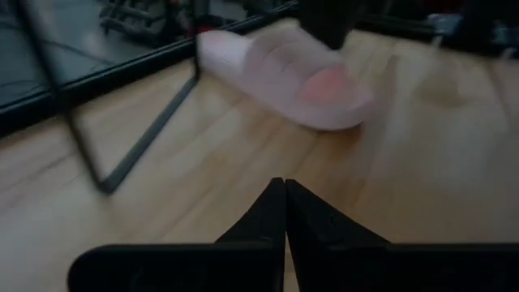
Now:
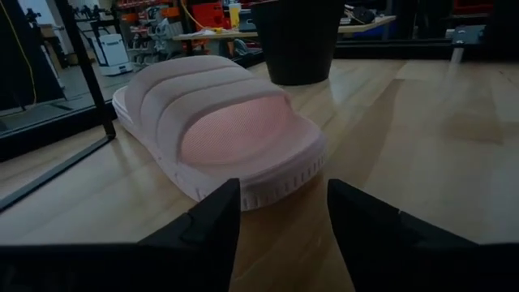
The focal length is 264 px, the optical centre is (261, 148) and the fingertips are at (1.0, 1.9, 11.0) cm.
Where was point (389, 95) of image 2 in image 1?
[390, 67]
